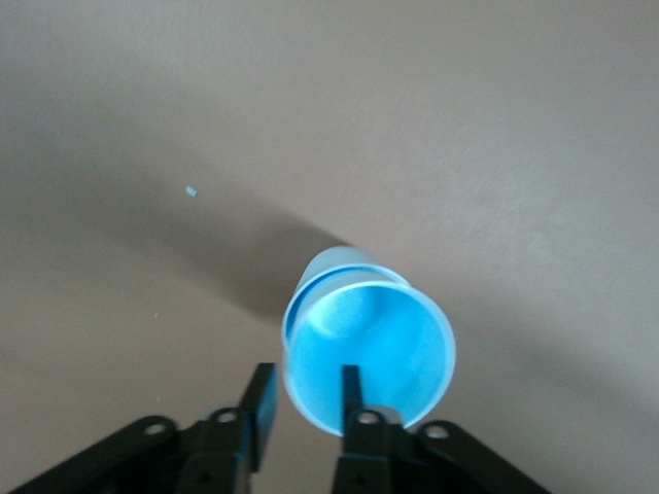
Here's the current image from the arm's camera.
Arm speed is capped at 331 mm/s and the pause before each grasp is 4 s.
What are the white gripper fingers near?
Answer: The fingers are black, not white.
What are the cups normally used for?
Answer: Holding drinks
Calculate the distance from the blue cup at (369, 356) to the point at (251, 206). Answer in a sentence.
Answer: The real-world distance between the blue cup at (369, 356) and the point at (251, 206) is approximately 127 millimeters.
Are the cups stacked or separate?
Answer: The cups are stacked, one inside the other.
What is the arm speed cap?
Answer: The arm speed is capped at 331 mm/s.
